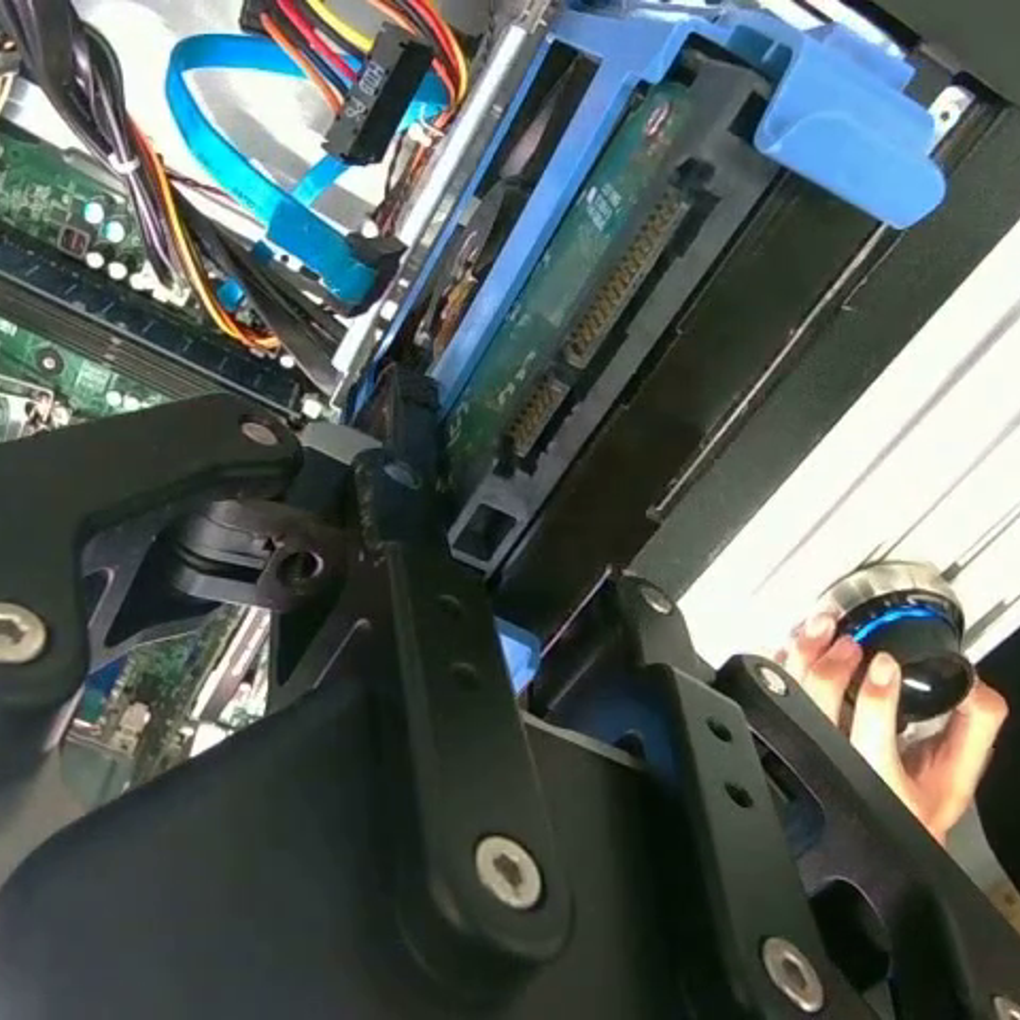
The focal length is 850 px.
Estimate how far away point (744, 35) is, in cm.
10.2
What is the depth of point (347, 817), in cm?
6.9
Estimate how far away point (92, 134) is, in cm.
25.8
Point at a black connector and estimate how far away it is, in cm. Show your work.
Position in the image: (381, 96)
Edges: (353, 86), (404, 113)
Apparent size = √((404 − 353)² + (113 − 86)²) = 58 px
Real size ≈ 1.1 cm
Depth = focal length × real size ÷ apparent size = 850 × 1.1 ÷ 58 = 16.1 cm
